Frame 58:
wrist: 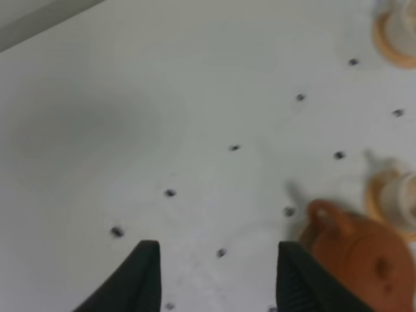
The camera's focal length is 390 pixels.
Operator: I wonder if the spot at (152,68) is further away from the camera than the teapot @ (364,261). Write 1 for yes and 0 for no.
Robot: 1
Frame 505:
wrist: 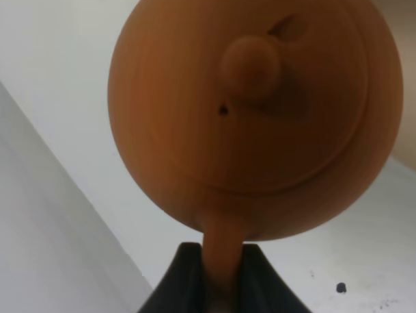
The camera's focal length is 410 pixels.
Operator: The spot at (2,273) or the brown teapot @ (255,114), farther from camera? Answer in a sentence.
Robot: That's the spot at (2,273).
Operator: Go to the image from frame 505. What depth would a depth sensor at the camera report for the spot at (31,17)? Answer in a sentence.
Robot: The depth is 31.3 cm.
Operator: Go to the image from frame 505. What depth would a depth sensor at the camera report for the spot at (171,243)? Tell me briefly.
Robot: 33.9 cm or so.
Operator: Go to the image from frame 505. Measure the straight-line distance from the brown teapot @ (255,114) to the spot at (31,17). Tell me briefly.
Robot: 28.0 cm or so.
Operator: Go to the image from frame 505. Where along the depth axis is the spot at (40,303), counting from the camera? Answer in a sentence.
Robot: Its depth is about 36.3 cm.
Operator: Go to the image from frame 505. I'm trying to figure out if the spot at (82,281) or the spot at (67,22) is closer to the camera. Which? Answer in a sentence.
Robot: It looks like the spot at (67,22) is nearer.
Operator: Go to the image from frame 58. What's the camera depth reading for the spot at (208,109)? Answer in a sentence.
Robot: The camera is 38.1 cm from the spot at (208,109).
